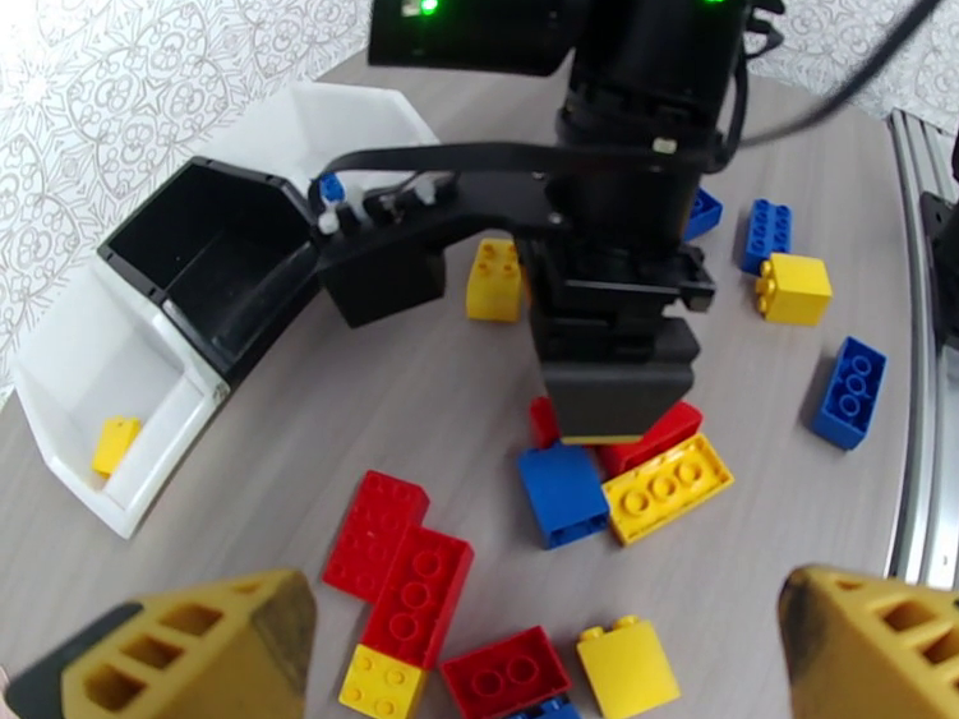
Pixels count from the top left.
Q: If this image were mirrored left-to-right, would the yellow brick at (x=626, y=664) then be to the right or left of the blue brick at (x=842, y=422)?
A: Right
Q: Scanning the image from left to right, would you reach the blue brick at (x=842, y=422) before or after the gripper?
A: After
